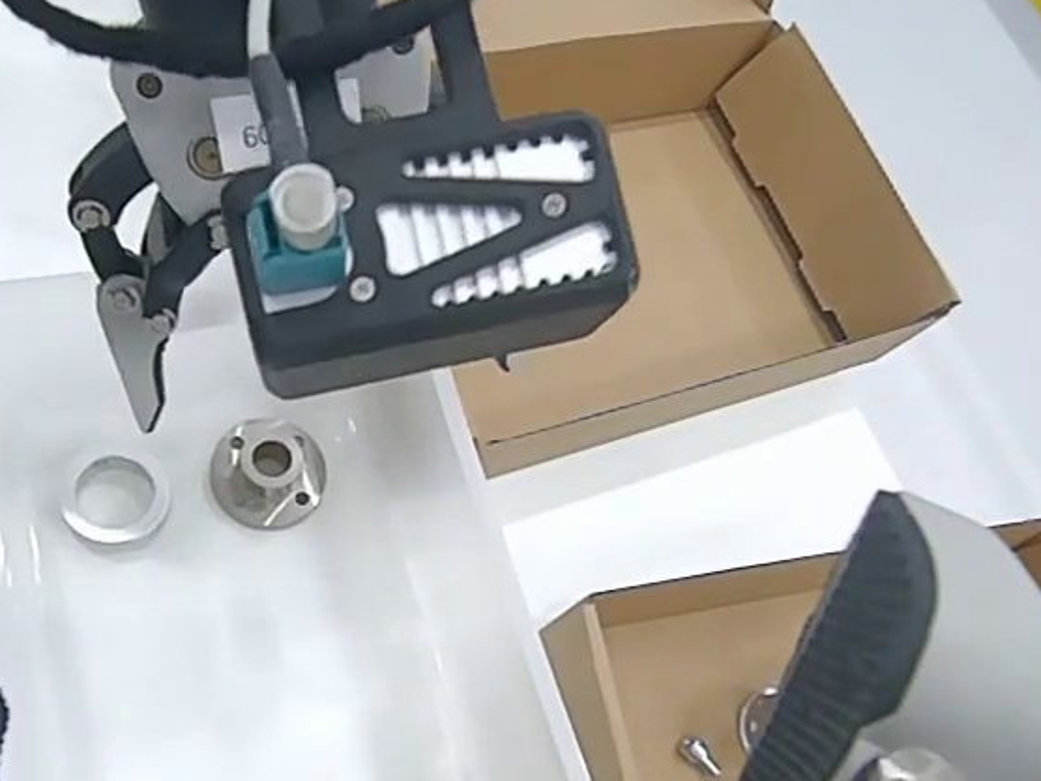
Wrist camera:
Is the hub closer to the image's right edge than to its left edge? no
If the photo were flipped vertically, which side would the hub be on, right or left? left
